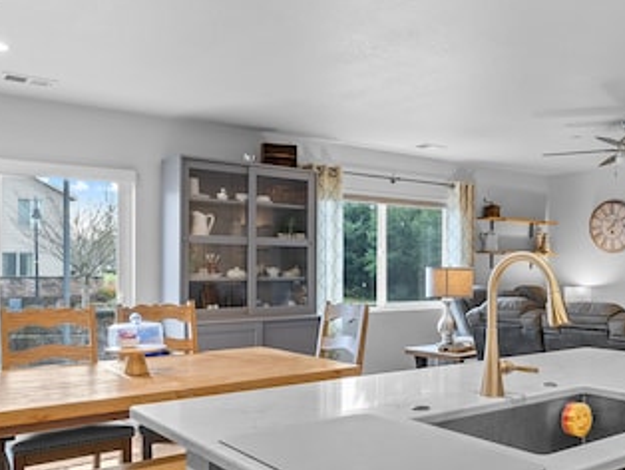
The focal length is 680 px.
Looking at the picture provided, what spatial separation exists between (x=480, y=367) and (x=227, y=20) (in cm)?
190

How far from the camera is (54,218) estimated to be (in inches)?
188

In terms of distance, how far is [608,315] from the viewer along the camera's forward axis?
424cm

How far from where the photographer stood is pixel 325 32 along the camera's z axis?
3224 mm

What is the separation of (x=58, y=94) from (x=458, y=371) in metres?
3.34

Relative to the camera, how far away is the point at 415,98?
4422mm

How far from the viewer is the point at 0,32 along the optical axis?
3350 millimetres

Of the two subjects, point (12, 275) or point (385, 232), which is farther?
point (385, 232)

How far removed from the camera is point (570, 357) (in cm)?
245

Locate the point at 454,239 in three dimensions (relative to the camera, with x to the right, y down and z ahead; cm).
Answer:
(150, 6, 695)

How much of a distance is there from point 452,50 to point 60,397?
237 centimetres

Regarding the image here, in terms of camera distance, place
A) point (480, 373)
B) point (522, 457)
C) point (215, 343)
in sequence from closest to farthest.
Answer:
point (522, 457) → point (480, 373) → point (215, 343)

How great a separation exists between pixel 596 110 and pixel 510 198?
302 centimetres

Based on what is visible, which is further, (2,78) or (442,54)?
(2,78)

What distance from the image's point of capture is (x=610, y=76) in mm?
3728

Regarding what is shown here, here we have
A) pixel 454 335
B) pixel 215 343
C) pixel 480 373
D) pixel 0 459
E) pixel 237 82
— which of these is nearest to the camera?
pixel 480 373

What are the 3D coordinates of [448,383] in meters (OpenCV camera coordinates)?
(0.41, 0.45, 1.97)

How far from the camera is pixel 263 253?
5310mm

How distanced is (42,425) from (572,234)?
6.53 m

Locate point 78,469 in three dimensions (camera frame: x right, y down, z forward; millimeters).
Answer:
(-1430, 1464, 4348)

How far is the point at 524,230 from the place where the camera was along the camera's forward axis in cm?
766

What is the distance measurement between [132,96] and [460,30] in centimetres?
228

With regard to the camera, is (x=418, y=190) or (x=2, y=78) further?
(x=418, y=190)
